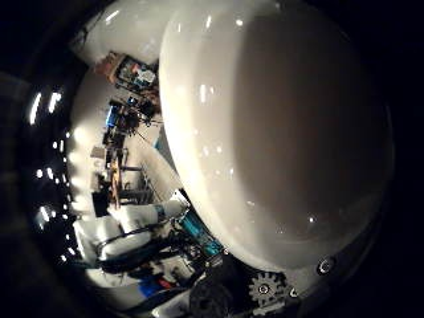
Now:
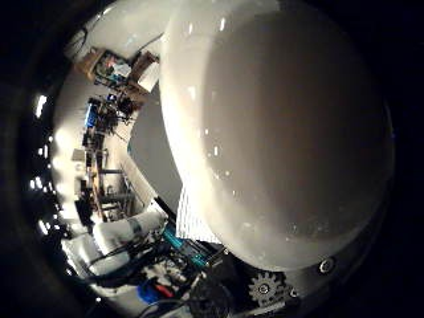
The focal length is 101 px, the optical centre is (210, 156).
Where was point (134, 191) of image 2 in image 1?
[152, 188]
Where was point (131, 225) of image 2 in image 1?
[156, 210]
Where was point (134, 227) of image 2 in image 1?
[159, 211]
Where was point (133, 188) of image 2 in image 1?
[151, 185]
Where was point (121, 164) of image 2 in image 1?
[141, 163]
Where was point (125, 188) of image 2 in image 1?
[143, 185]
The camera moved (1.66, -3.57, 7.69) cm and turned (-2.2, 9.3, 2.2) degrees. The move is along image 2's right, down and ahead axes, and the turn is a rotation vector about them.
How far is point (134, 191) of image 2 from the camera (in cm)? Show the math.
Match in image 1: (152, 188)
Lens distortion: too large to triangulate
Depth ≈ 154.7 cm
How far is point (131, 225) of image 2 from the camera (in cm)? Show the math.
Match in image 1: (156, 210)
Lens distortion: too large to triangulate
Depth ≈ 27.3 cm
